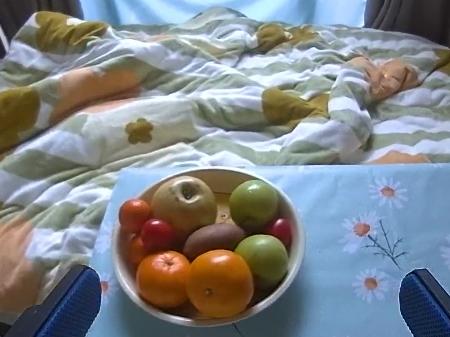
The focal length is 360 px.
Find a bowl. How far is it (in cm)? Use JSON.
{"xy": [223, 180], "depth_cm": 43.0}
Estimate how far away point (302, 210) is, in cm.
42.7
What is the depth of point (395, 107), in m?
0.932
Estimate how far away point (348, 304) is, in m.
0.332
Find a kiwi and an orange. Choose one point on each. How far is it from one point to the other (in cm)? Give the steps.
Kiwi: pixel (217, 234), depth ~ 34.0 cm
Orange: pixel (220, 284), depth ~ 27.8 cm
Gap in the image plane ~ 3.1 cm
Depth gap = 34.0 - 27.8 = 6.2 cm
Straight-line distance = sqrt(gap in the image plane**2 + depth gap**2) = sqrt(3.1**2 + 6.2**2) = 6.9 cm
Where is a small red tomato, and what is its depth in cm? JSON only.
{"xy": [156, 234], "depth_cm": 32.9}
